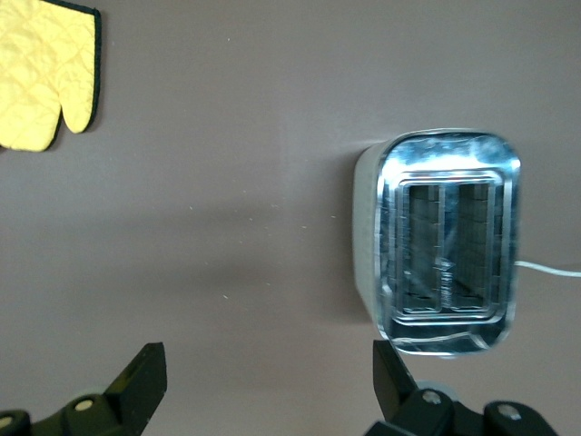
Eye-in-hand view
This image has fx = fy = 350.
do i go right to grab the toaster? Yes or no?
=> yes
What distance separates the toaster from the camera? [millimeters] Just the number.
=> 377
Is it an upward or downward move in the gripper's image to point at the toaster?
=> up
